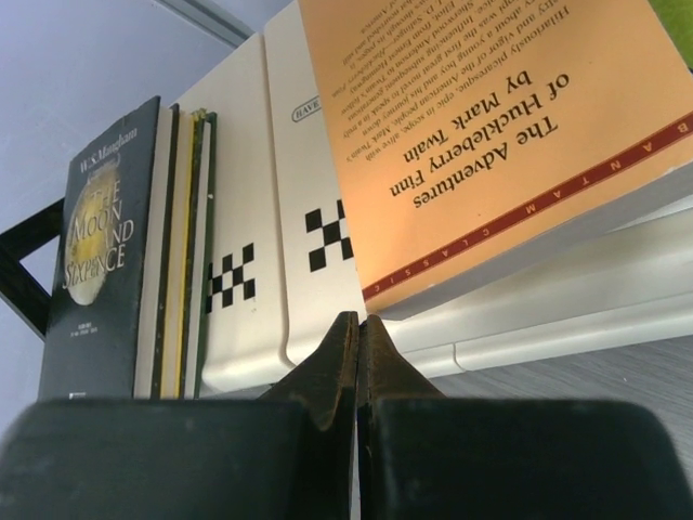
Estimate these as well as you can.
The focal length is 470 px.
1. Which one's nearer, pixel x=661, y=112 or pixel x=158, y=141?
Pixel x=661, y=112.
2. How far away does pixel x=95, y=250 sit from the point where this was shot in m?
0.352 meters.
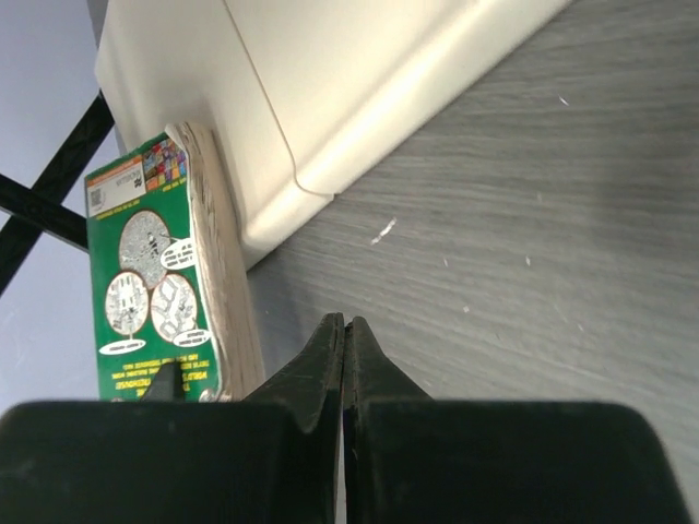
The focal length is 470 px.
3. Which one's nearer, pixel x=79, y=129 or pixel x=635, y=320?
Pixel x=635, y=320.
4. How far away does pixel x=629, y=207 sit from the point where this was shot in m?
0.160 meters.
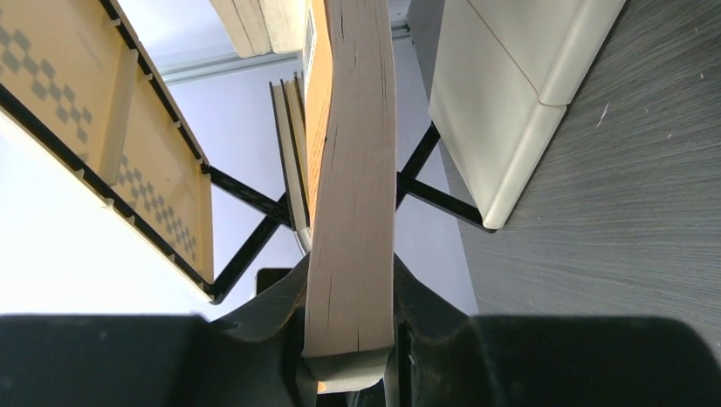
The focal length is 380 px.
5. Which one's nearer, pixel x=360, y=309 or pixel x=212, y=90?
Pixel x=360, y=309.
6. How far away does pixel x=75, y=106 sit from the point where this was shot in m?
0.320 meters.
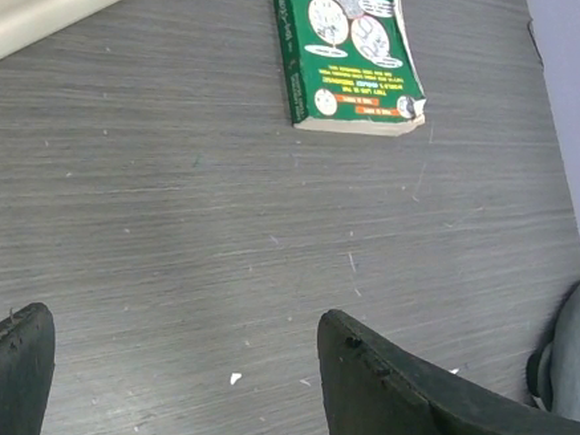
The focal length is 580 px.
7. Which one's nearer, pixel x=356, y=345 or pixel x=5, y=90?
Pixel x=356, y=345.
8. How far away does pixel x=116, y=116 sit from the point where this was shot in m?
0.394 meters.
